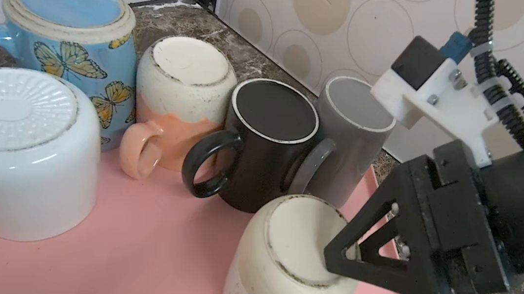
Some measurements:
Which way in the image should the black mug at x=271, y=149 be dragged so it ends up nearer the grey ceramic mug at x=356, y=121, right or left?
right
Counting the grey ceramic mug at x=356, y=121 and the black mug at x=271, y=149, how many lie further right in the image than the black mug at x=271, y=149: none or one?
one
